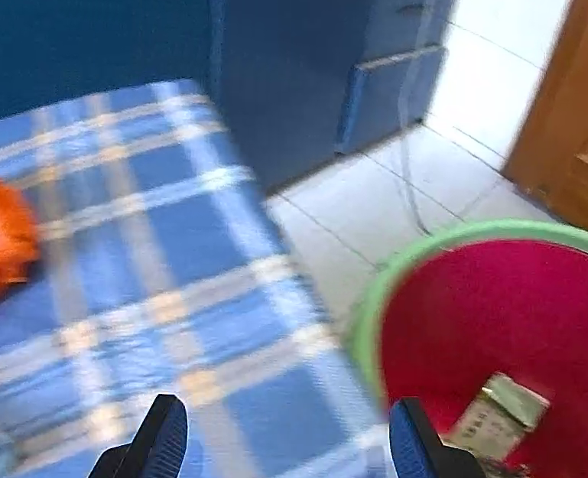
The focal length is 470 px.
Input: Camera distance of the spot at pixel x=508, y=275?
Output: 30.9 cm
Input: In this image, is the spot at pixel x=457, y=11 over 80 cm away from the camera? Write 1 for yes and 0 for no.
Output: 1
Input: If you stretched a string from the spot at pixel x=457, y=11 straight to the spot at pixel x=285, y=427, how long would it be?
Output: 127.4 cm
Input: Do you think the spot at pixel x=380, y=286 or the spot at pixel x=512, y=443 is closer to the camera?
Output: The spot at pixel x=380, y=286
